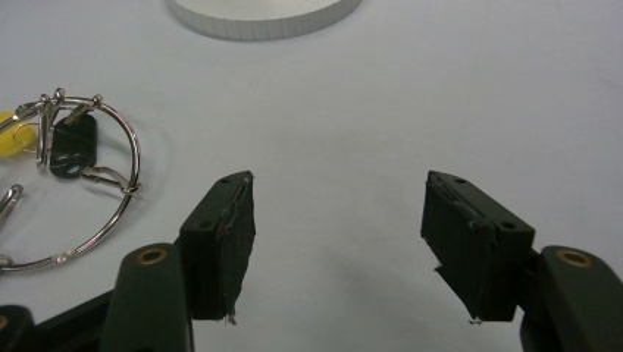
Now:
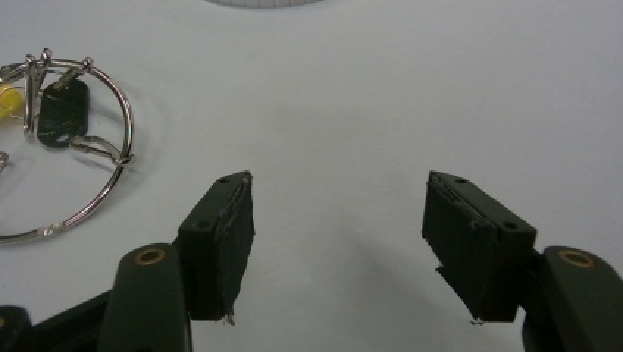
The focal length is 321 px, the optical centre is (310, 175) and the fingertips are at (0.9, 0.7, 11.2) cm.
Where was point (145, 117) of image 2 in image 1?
[150, 147]
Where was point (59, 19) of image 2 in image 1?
[69, 59]
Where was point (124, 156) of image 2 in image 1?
[131, 185]
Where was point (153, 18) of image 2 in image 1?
[156, 54]
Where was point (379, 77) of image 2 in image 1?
[372, 97]
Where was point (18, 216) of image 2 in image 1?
[33, 245]
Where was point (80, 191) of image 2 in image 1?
[90, 219]
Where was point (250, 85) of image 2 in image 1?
[248, 113]
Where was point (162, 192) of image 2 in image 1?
[168, 218]
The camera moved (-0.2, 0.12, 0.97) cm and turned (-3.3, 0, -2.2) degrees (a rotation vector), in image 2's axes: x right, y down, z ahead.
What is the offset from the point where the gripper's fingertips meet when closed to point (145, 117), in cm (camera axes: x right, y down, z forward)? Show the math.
Same point in image 1: (150, 147)
Lens distortion: small
Corrected for the turn = (150, 147) rotated by (3.3, 0, 2.2) degrees = (150, 122)
Shift in x = 150 − 145 = 5 px, too small to triangulate
Depth by eye ≈ 16.8 cm
Right of the camera = (x − centre x) × depth / focal length = (145 − 310) × 16.8 / 321 = -8.6 cm
Down from the camera = (y − centre y) × depth / focal length = (117 − 175) × 16.8 / 321 = -3.0 cm
From the fingertips = (right, down, depth) − fingertips = (-8.6, -3.0, 16.8) − (0.9, 0.7, 11.2) = (-9.5, -3.7, 5.6) cm
Between the fingers? no
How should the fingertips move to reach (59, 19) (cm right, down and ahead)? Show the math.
Same point in image 1: (69, 59)
Lens distortion: small
Corrected for the turn = (69, 59) rotated by (3.3, 0, 2.2) degrees = (68, 28)
Shift in x = 68 − 59 = 9 px, too small to triangulate
Depth by eye ≈ 20.9 cm
Right of the camera ≈ -16.6 cm
Down from the camera ≈ -10.3 cm
From the fingertips = (right, down, depth) − fingertips = (-16.6, -10.3, 20.9) − (0.9, 0.7, 11.2) = (-17.5, -11.0, 9.7) cm
Between the fingers? no
